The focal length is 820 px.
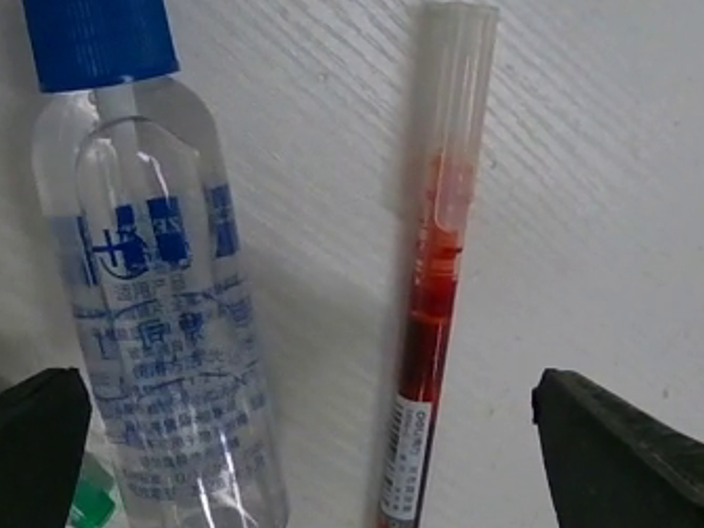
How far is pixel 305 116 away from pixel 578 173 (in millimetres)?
64

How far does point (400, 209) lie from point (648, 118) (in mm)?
62

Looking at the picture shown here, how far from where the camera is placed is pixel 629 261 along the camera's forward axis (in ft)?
0.64

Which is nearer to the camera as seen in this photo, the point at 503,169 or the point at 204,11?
the point at 204,11

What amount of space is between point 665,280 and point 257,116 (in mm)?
108

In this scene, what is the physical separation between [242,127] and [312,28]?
2.3 cm

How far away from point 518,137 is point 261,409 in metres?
0.08

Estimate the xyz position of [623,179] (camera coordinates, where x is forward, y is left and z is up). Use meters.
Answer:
(0.189, -0.062, 0.019)

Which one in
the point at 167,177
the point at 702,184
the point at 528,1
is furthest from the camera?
the point at 702,184

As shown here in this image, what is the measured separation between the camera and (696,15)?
0.18 meters

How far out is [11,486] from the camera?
114 millimetres

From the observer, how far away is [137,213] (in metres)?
0.14

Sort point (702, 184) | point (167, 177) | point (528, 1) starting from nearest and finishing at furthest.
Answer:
1. point (167, 177)
2. point (528, 1)
3. point (702, 184)

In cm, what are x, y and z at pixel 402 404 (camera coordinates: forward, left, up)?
(18.2, -1.1, -3.1)

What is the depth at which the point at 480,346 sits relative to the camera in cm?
19.0

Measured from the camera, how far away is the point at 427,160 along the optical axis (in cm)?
17.2

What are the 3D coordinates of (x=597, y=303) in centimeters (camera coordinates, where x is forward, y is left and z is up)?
(19.7, -5.9, -1.0)

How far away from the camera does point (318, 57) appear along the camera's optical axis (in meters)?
0.16

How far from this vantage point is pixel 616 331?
20.0 centimetres

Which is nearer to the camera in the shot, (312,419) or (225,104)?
(225,104)

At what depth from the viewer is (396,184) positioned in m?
0.17
